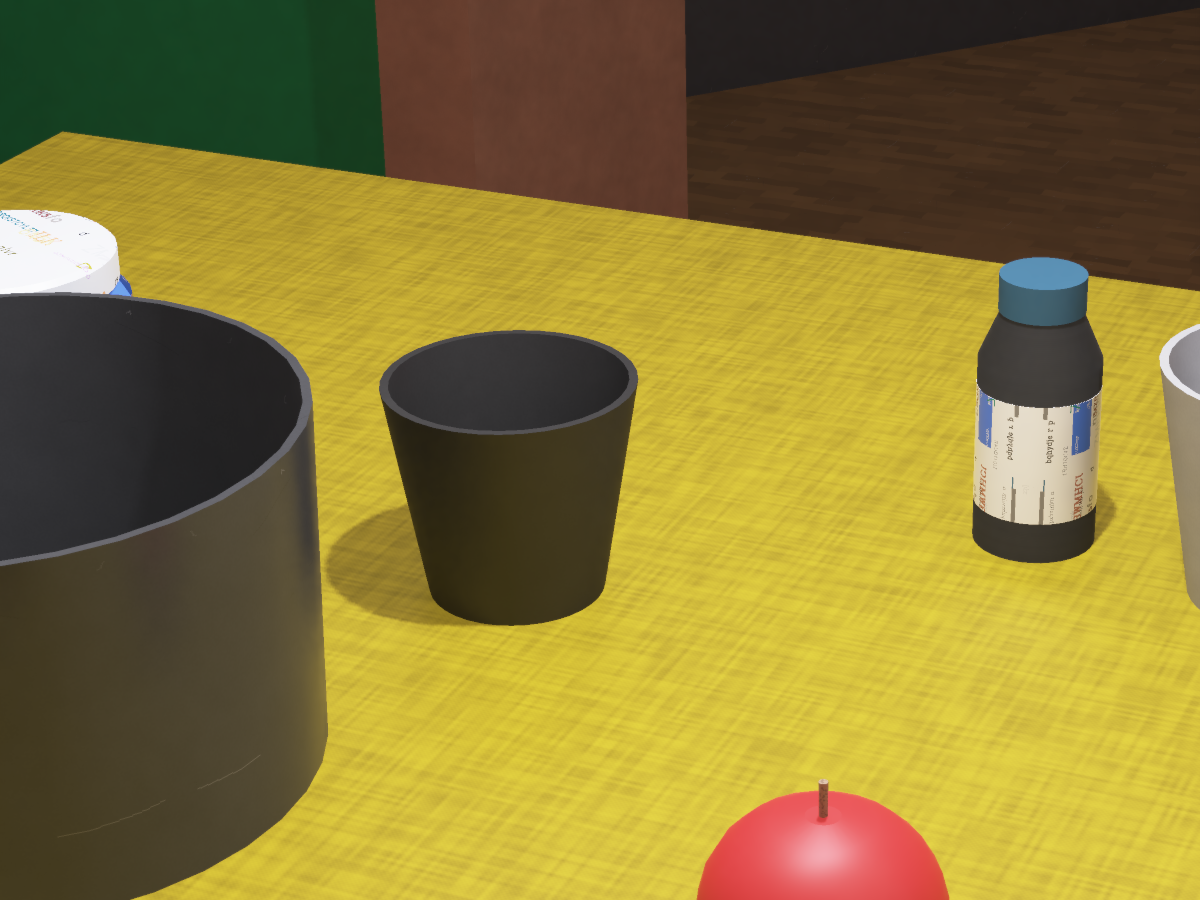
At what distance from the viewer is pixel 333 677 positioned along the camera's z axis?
37.38 inches

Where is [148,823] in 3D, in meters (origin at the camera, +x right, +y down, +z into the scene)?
(-0.129, 0.106, 0.828)

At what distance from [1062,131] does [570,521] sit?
2954 millimetres

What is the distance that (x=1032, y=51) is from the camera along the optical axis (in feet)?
13.556

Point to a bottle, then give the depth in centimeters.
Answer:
(1038, 417), 98.6 centimeters

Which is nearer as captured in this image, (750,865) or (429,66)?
(750,865)

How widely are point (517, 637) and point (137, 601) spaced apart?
7.89 inches

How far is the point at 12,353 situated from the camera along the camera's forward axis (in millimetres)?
958

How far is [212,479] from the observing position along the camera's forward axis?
95.7 cm

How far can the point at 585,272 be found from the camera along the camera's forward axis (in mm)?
1268

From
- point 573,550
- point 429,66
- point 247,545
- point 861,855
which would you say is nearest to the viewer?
point 861,855

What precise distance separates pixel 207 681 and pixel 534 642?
0.551 feet

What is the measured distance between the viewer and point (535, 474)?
944 millimetres

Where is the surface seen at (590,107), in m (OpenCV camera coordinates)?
(-0.009, -0.308, 2.613)

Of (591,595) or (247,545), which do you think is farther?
(591,595)

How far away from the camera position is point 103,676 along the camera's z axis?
0.801 m

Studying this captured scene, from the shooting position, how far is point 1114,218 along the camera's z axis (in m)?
3.521

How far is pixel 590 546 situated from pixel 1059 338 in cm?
17.3
